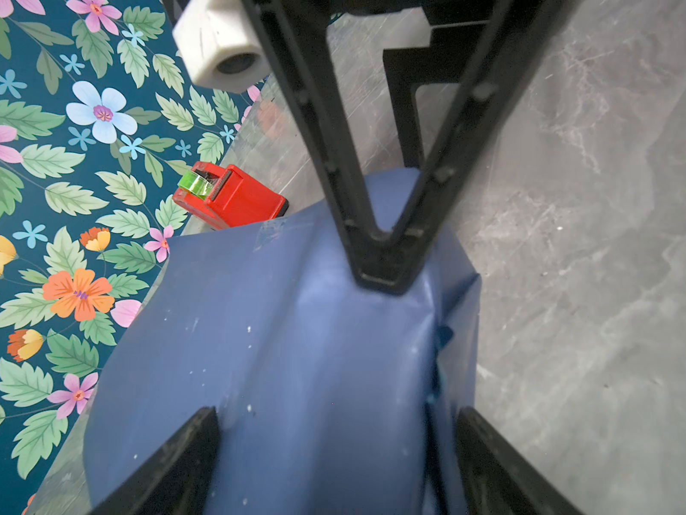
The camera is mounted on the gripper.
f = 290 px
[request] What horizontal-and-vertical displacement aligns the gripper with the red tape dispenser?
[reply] left by 10.7 cm, up by 2.0 cm
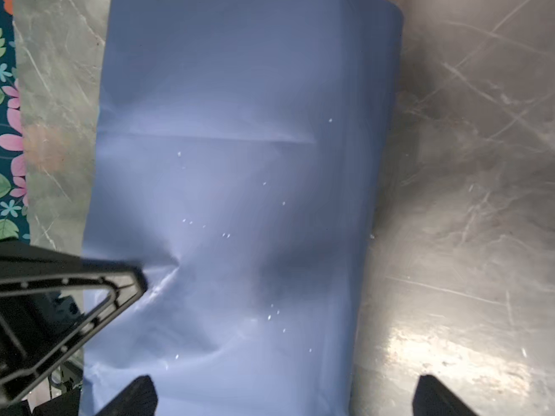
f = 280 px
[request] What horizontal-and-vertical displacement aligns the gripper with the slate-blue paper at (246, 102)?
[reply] left by 1.5 cm, up by 7.7 cm
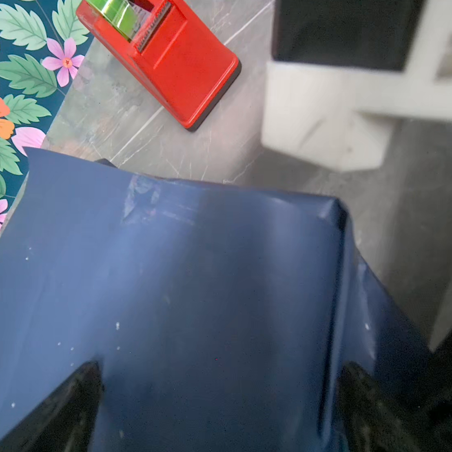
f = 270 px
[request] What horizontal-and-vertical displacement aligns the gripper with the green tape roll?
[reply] left by 8.5 cm, up by 13.7 cm
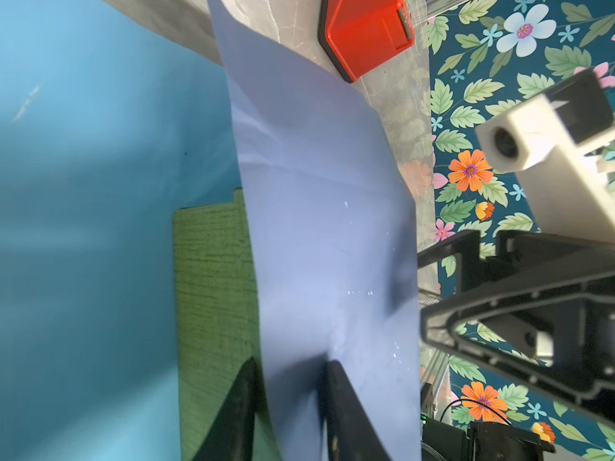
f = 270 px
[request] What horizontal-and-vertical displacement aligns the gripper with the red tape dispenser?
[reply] right by 6.1 cm, up by 12.7 cm
